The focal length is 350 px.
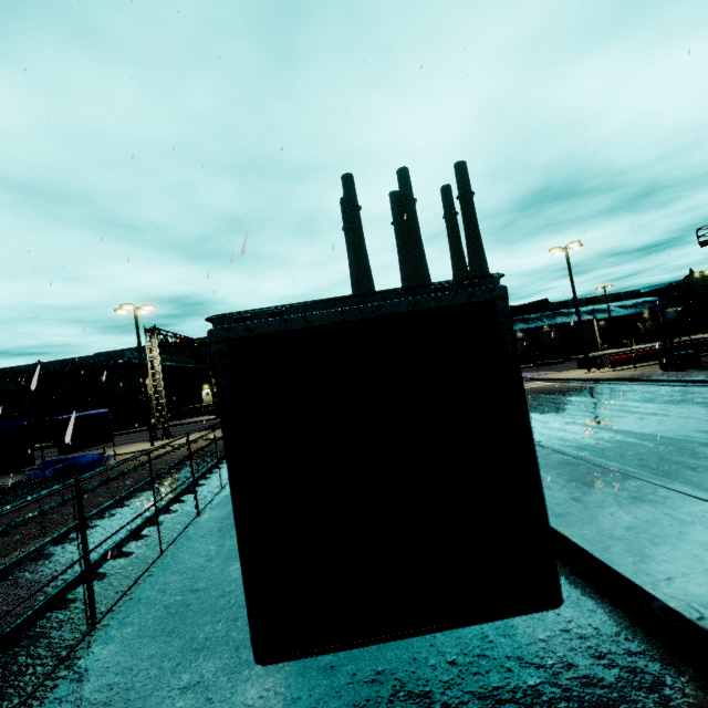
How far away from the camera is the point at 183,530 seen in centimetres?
813

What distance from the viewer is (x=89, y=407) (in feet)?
158

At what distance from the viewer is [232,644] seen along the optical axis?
4.82 m

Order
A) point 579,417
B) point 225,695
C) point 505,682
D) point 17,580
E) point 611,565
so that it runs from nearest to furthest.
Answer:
point 505,682, point 225,695, point 611,565, point 17,580, point 579,417

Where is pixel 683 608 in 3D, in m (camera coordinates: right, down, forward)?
(3.38, 2.62, 3.64)

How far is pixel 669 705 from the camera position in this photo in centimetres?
318

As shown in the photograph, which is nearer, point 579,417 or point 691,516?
point 691,516

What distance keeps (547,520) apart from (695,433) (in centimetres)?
1055

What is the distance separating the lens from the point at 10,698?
396cm

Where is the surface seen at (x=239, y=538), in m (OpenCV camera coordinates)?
(-0.94, 1.52, 2.92)

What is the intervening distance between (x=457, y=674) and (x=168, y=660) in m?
3.73

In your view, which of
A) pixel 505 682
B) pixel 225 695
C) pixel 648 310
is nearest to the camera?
pixel 505 682

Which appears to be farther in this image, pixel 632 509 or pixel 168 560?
pixel 168 560

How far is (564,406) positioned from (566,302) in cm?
6690

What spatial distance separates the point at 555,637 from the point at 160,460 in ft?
61.0

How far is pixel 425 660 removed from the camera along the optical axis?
160 inches

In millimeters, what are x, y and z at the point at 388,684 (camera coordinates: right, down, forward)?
(378, 3582, 3840)

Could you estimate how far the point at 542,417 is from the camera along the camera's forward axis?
15.2 meters

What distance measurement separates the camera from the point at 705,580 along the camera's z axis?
399cm

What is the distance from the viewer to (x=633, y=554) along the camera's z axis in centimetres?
463

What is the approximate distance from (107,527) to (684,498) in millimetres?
12394

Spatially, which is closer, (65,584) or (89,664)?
(89,664)

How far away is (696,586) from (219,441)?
21.4 meters
